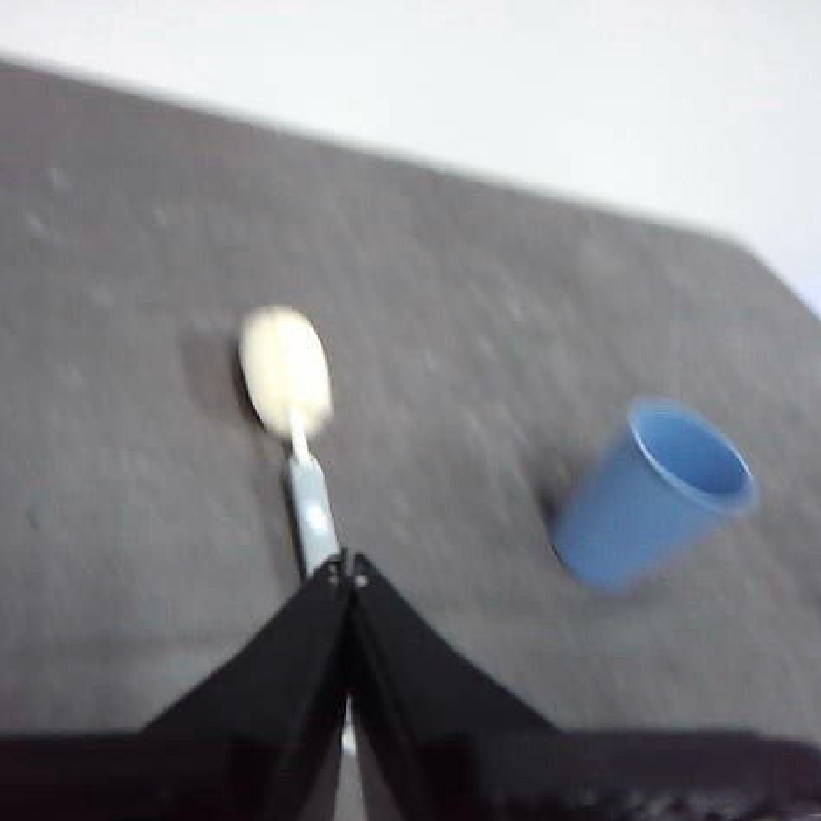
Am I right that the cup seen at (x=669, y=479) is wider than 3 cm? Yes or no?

yes

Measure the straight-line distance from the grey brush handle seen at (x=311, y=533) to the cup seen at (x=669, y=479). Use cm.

about 20 cm

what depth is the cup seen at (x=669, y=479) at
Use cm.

about 44 cm

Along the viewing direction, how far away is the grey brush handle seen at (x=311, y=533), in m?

about 0.43 m

